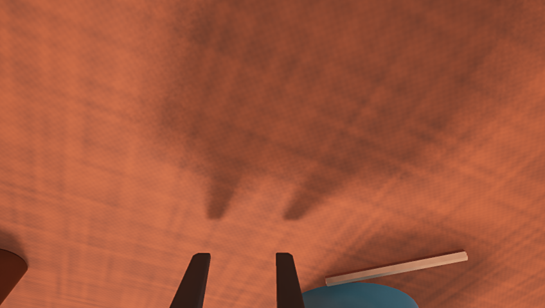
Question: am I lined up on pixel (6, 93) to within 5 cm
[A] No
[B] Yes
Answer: A

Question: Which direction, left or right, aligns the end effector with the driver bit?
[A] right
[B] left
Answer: A

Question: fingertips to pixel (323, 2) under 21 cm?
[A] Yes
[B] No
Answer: A

